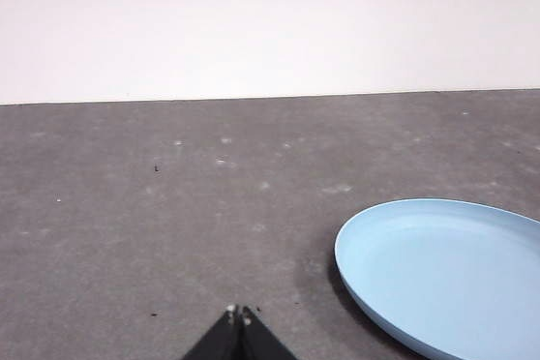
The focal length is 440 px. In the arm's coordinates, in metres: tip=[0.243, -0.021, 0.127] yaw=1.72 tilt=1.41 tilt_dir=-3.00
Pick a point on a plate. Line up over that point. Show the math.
Plate: at (448, 281)
Going straight down, the gripper lands: below the image
Gap right in the image ≈ 0.158 m
Gap up in the image ≈ 0.176 m
Image right, in the arm's axes = (cos(yaw), sin(yaw)) = (cos(1.72), sin(1.72)) = (-0.149, 0.989)
Image up, in the arm's axes = (-sin(yaw), cos(yaw)) = (-0.989, -0.149)
Move = gap right * image right + gap up * image up = 0.158 * (-0.149, 0.989) + 0.176 * (-0.989, -0.149) = (-0.198, 0.130) m
Target = tip + move = (0.243, -0.021) + (-0.198, 0.130) = (0.045, 0.109) m
Distance to move = sqrt((-0.198)^2 + 0.130^2) = 0.237 m
Lined up to begin with (within 0.02 m)? 0.237 >= 0.02, so no
